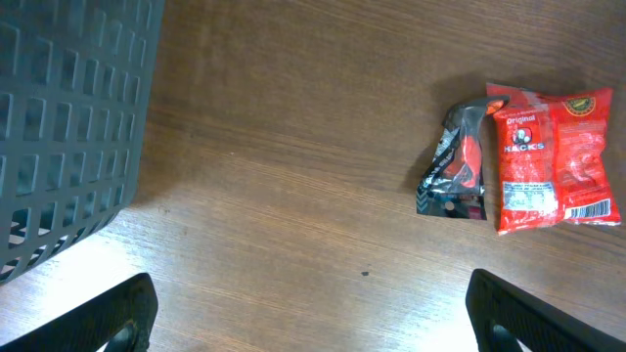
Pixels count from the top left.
Determine the left-right offset of the grey basket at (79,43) from the fingertips. Answer in a sentence.
The TCP must translate sideways to align with the grey basket, by 6.6 inches to the left.

Looking down the gripper's axis, how far ahead of the tips is the grey basket? Answer in a sentence.
To be level with the grey basket, the gripper must still advance 6.8 inches.

Q: Based on the wrist camera image, which vertical direction must the end effector shift to point directly at the grey basket? Answer in a sentence.
In the camera picture, the vertical way to aim at the grey basket is up.

